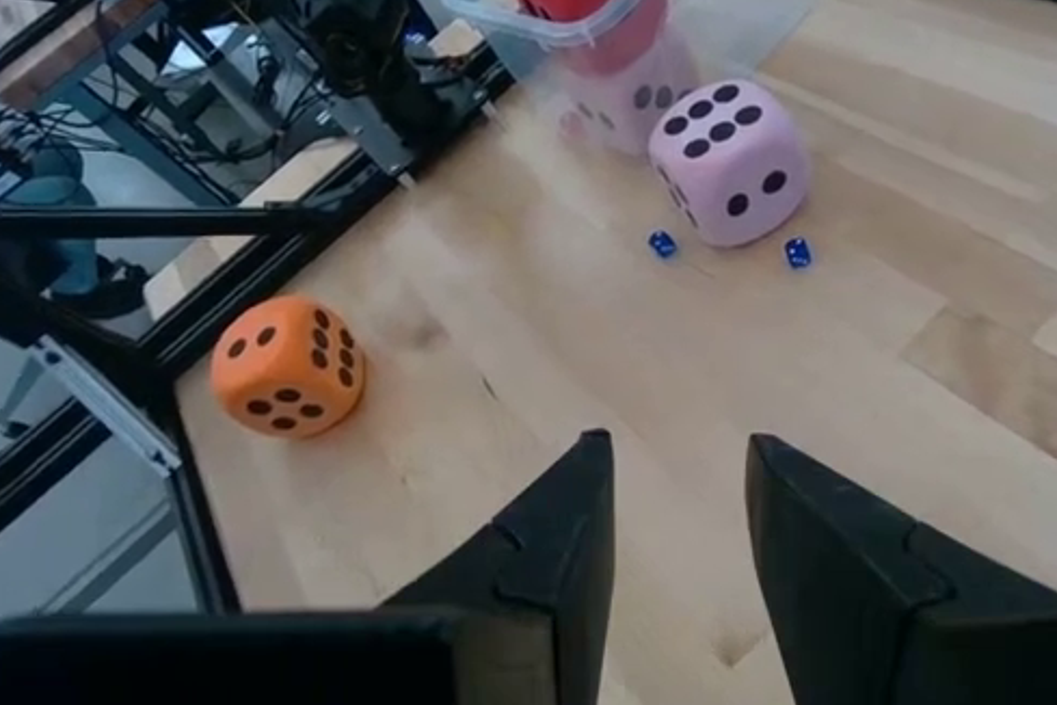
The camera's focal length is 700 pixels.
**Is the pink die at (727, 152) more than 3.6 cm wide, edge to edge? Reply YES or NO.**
YES.

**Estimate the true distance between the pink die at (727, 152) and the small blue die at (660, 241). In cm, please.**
9.3 cm.

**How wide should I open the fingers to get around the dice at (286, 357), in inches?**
4.0 in.

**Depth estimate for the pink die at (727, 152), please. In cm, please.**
42.9 cm.

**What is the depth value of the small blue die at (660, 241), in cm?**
50.2 cm.

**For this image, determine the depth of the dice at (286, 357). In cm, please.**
49.3 cm.

